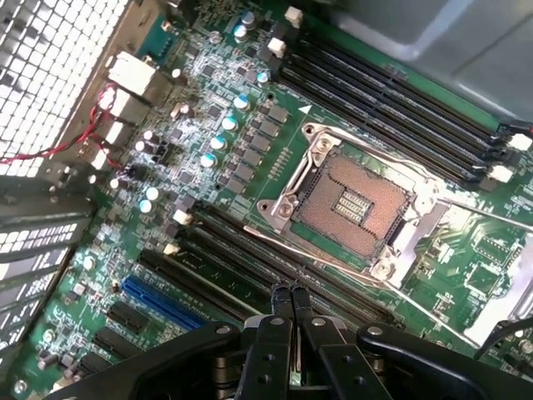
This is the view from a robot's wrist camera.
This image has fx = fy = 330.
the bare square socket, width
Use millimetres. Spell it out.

fifty-seven millimetres

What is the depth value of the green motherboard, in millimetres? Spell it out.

two hundred eleven millimetres

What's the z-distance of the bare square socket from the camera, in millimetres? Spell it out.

two hundred four millimetres

